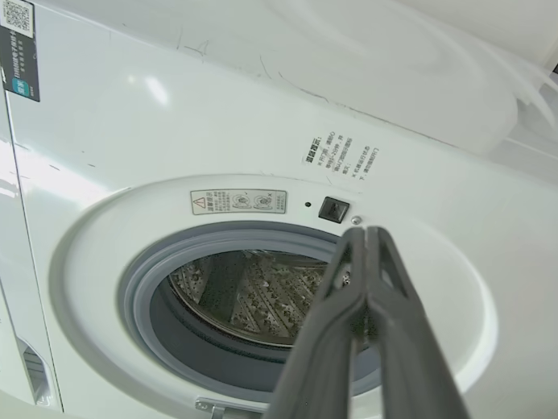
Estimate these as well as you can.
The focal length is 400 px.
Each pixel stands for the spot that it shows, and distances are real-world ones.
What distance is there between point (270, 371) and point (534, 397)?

0.367 metres.

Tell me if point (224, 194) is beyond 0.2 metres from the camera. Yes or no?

Yes.

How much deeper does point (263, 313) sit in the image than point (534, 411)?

0.275 metres.

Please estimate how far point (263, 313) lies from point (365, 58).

0.535 metres.

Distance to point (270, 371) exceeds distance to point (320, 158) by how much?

0.307 metres.

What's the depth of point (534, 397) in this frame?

0.456 metres.

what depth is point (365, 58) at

0.350 metres.

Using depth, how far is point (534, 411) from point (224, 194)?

0.511 metres.

